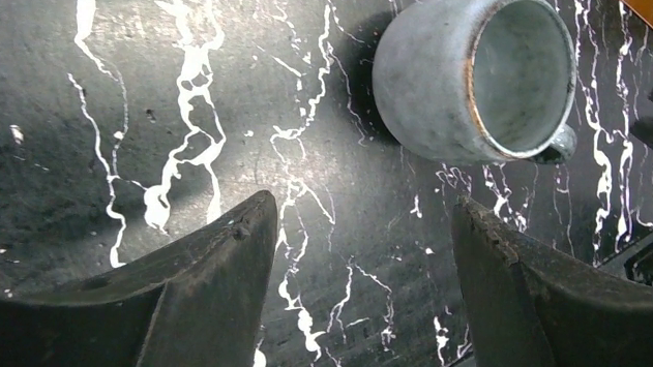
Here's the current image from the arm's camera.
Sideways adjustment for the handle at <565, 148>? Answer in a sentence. That's 0.114 metres right.
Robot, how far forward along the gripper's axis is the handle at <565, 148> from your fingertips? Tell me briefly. 0.082 metres more.
